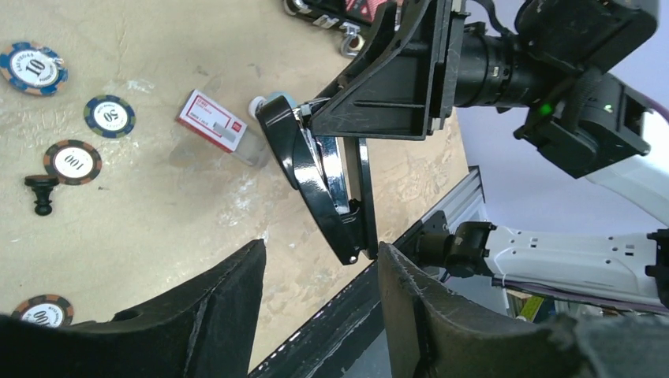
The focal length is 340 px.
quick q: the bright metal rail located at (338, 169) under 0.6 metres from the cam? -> Yes.
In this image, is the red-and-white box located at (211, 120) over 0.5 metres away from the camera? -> No.
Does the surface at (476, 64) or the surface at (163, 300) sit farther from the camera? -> surface at (476, 64)
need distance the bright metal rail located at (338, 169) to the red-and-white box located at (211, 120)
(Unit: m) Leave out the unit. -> 0.18
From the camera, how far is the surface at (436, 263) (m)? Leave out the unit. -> 0.62
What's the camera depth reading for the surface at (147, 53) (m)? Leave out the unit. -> 0.33
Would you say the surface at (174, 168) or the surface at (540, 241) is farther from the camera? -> surface at (540, 241)
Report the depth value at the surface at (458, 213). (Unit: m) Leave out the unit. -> 0.76
